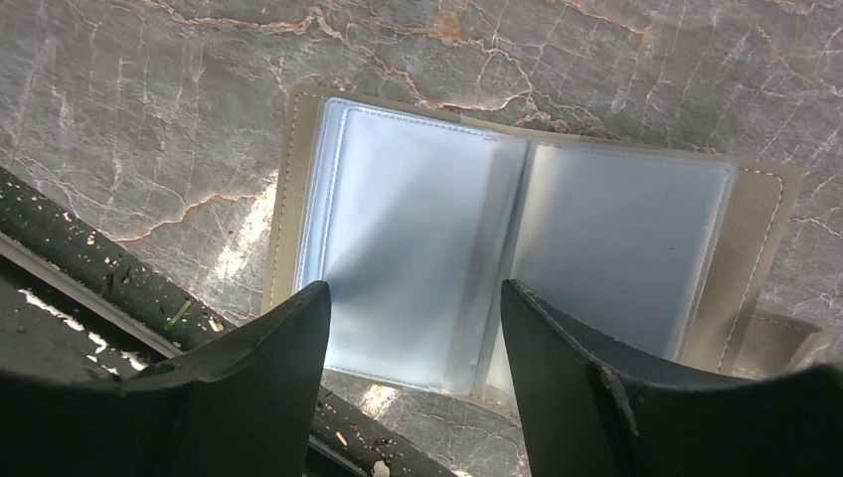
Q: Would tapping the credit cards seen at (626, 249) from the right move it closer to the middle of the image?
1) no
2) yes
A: 2
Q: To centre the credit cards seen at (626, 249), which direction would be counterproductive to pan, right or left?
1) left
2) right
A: 1
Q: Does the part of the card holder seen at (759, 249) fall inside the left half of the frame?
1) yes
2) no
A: 2
